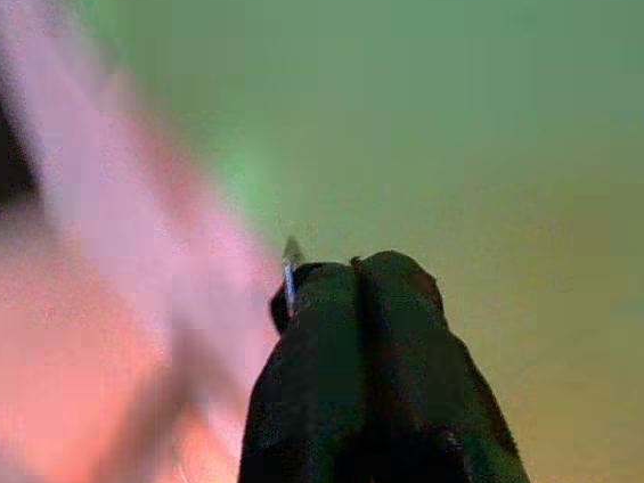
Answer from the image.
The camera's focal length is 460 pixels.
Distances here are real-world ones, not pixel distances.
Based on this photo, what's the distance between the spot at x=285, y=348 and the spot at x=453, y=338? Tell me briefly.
2.5 cm
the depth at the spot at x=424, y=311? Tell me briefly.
That's 7.1 cm.
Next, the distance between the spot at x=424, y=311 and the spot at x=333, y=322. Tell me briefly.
About 1.4 cm, straight-line.
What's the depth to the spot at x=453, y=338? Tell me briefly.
Roughly 6.9 cm.
